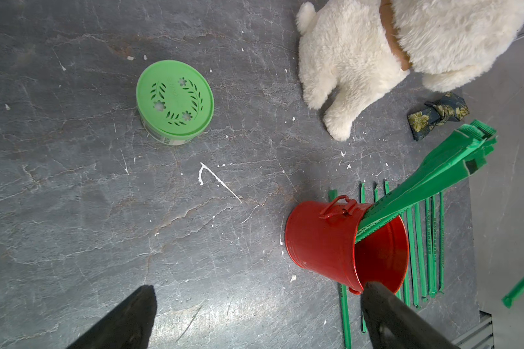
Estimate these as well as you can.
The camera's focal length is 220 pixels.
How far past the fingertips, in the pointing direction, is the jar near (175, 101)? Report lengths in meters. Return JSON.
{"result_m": 0.144}
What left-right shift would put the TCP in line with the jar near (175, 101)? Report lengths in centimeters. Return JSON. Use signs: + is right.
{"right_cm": -7.7}
